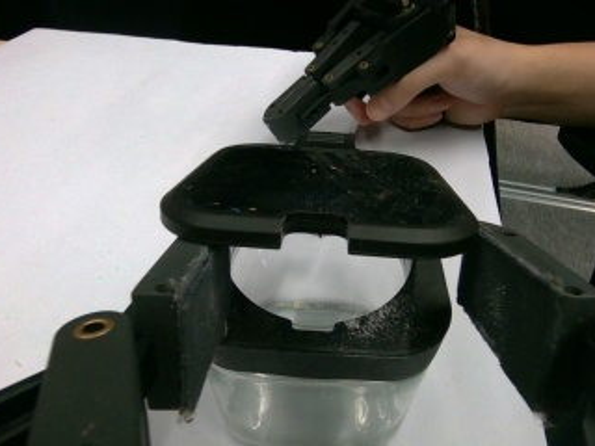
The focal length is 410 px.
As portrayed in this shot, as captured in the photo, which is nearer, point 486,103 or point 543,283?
point 543,283

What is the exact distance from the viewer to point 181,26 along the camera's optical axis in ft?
3.91

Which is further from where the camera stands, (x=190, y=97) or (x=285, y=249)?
(x=190, y=97)

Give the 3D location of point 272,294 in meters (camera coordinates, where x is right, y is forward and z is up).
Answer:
(-0.013, 0.214, -0.038)

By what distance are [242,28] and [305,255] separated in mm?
1043

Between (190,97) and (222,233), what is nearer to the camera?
(222,233)

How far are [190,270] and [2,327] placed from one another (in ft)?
0.60

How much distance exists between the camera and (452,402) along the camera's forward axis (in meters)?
0.17

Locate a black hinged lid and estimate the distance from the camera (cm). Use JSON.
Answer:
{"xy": [317, 192], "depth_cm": 9.3}

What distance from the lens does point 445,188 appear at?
3.93 inches

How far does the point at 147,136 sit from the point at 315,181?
26.0cm

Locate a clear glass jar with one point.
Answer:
(317,398)

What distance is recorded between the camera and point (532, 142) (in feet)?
4.96

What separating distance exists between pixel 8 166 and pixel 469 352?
1.062 ft

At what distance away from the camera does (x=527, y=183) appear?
4.383 ft

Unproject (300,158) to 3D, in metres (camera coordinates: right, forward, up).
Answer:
(0.001, 0.122, 0.019)

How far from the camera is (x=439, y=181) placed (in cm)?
10.6

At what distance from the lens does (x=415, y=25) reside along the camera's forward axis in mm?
235

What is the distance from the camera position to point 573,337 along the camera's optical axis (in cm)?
6.7
